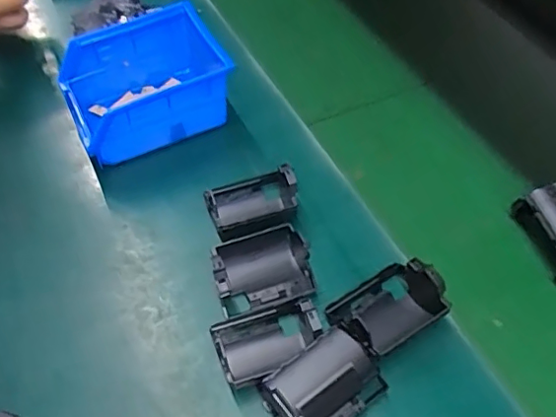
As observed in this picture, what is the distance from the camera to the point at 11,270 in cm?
42.7

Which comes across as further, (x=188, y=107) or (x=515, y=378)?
(x=188, y=107)

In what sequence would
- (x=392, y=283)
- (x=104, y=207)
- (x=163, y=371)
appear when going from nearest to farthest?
1. (x=163, y=371)
2. (x=392, y=283)
3. (x=104, y=207)

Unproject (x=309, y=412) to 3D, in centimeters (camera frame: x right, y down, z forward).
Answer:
(1.8, 12.2, 33.0)

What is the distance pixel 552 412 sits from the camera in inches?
15.38

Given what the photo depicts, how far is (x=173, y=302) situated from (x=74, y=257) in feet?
0.318

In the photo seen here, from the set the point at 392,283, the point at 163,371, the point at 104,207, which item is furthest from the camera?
the point at 104,207

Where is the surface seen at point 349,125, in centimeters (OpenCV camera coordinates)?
(6.3, -7.5, 52.5)

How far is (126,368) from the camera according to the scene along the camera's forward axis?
38.0 cm

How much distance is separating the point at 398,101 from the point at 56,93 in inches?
13.79

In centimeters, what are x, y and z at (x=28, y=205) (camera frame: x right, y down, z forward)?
(-22.3, -0.3, 46.9)

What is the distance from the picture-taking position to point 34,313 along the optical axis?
40.5 centimetres

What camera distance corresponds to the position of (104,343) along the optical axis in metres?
0.391

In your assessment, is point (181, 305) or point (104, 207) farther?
point (104, 207)

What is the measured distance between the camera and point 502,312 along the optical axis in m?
0.431

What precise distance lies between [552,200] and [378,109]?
172 millimetres

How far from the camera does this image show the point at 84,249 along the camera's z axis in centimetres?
43.9

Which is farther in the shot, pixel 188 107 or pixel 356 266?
pixel 188 107

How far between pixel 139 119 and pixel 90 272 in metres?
0.134

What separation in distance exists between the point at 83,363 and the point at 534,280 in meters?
0.349

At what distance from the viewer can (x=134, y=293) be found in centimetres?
41.5

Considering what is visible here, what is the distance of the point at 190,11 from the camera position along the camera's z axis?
20.37 inches

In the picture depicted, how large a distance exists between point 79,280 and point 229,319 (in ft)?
0.420
